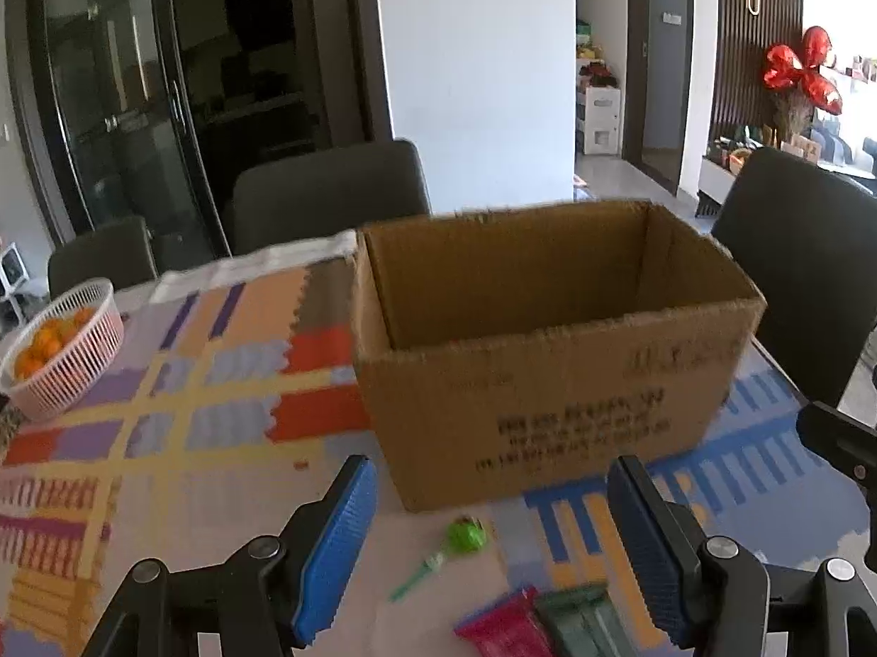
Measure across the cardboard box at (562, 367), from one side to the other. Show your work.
Real size ≈ 19.7 cm
Opposite edges: (547, 207), (573, 477)
Size in pixels = √((573 - 547)² + (477 - 207)²) = 271 px
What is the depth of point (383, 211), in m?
0.737
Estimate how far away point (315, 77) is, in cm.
126.0
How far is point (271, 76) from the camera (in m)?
2.620
